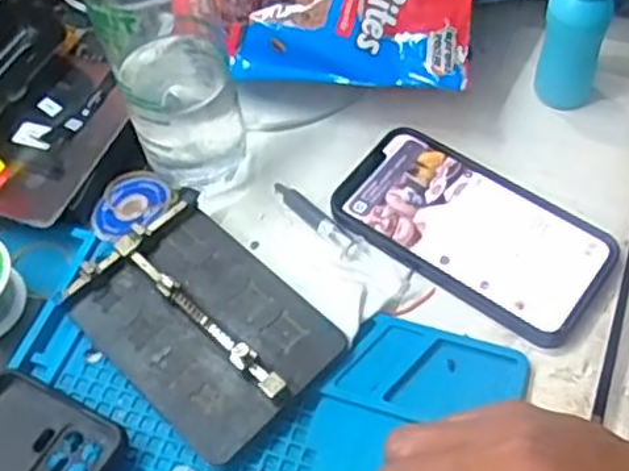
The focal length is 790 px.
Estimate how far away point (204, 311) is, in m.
0.385
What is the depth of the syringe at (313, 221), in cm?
44.0
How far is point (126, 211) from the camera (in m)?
0.429
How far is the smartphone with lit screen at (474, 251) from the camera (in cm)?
43.1
